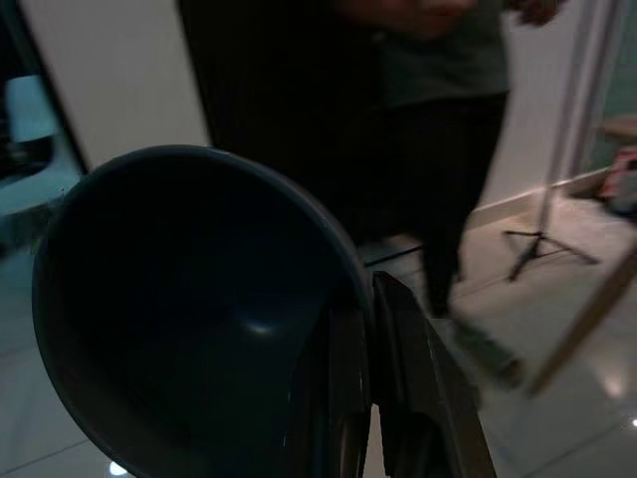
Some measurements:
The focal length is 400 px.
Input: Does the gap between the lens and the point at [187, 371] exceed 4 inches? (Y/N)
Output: Y
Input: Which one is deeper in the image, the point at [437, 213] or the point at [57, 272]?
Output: point at [437, 213]
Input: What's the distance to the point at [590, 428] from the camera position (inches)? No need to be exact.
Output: 35
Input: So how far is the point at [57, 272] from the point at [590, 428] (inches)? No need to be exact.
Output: 44
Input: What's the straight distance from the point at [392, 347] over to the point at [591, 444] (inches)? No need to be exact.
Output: 42
